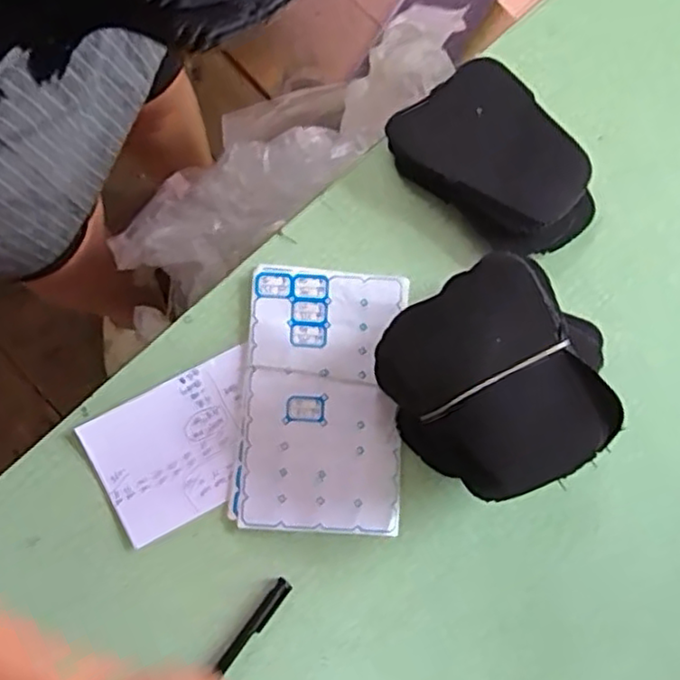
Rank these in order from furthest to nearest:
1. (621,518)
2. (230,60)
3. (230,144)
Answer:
(230,60)
(230,144)
(621,518)

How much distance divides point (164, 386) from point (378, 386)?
16.5cm

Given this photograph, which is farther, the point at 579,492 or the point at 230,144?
the point at 230,144

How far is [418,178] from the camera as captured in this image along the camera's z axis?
22.36 inches

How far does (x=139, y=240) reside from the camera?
0.648 m

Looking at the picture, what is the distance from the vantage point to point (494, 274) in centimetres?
45.8

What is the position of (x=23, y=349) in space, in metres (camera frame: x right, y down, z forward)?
(-0.549, 0.018, 1.129)

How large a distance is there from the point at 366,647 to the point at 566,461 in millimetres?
198

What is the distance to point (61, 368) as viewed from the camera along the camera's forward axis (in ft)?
3.751

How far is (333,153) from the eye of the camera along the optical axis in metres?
0.679

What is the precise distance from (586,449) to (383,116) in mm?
525

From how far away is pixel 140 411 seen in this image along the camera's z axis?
0.504 m

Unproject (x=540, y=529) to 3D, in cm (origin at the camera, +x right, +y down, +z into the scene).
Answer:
(14.9, 14.4, 51.0)

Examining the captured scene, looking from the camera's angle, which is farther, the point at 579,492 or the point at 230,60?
the point at 230,60

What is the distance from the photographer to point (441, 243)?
1.847ft

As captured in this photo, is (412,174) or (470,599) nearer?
(470,599)

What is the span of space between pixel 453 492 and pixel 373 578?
8.8cm

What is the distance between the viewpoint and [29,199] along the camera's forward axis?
53.0 centimetres

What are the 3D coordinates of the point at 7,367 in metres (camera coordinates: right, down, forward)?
(-0.588, 0.049, 1.145)

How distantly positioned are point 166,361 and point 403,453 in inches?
7.78

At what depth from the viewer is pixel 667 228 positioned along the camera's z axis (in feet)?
1.894

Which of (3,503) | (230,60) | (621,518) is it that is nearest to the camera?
(3,503)

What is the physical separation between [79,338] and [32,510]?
74.4 centimetres
